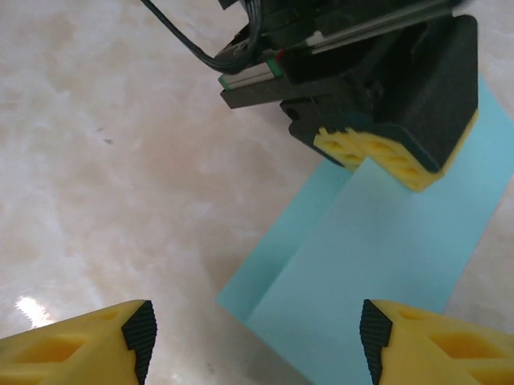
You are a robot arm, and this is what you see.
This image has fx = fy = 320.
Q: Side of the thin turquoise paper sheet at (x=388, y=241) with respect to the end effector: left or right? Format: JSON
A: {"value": "right"}
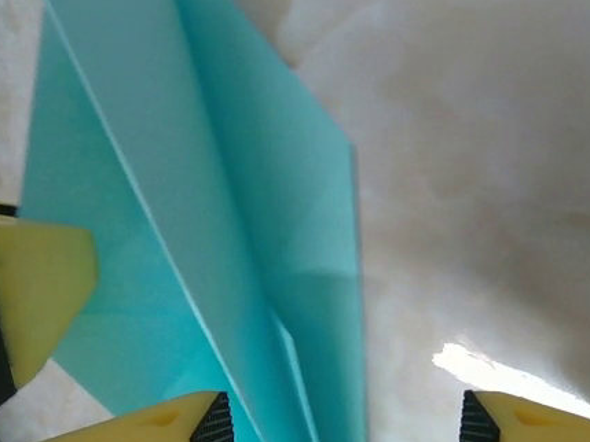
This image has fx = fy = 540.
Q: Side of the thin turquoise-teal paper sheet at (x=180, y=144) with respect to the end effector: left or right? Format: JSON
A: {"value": "left"}
